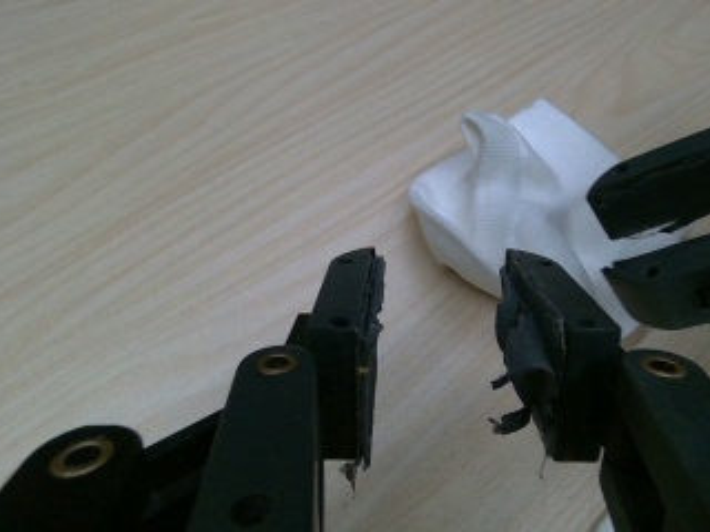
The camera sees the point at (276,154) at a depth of 8.1 inches.
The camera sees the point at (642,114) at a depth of 8.6 inches.
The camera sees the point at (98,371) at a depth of 6.0 inches.
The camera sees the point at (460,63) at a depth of 9.5 inches.
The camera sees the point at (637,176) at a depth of 4.9 inches.
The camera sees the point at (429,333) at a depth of 6.2 inches.
